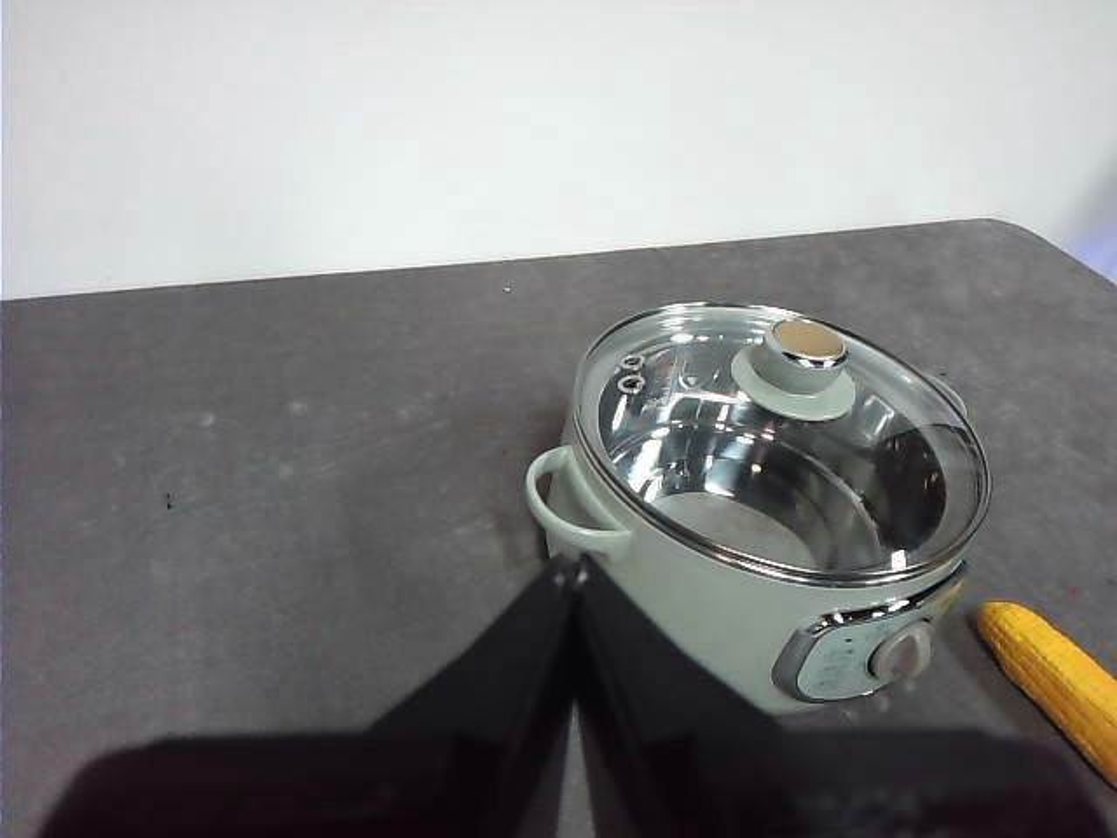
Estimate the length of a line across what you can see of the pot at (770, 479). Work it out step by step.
Actual size ≈ 22.4 cm
Edge pixels: (572, 403), (955, 595)
Size in pixels = √((955 − 572)² + (595 − 403)²) = 428 px
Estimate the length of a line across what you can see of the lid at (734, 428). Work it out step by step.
Actual size ≈ 23.2 cm
Edge pixels: (577, 376), (983, 511)
Size in pixels = √((983 − 577)² + (511 − 376)²) = 428 px
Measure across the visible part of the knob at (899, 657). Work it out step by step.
Actual size ≈ 3.5 cm
Edge pixels: (874, 674), (931, 636)
Size in pixels = √((931 − 874)² + (674 − 636)²) = 69 px
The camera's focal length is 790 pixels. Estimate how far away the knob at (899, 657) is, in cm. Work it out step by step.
Depth = focal length × actual size / size in pixels = 790 × 3.5 / 69 = 40.1 cm
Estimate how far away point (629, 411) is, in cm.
49.4
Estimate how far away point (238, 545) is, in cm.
51.9
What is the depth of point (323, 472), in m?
0.579
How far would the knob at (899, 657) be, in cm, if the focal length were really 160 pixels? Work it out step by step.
Depth = focal length × actual size / size in pixels = 160 × 3.5 / 69 = 8.1 cm
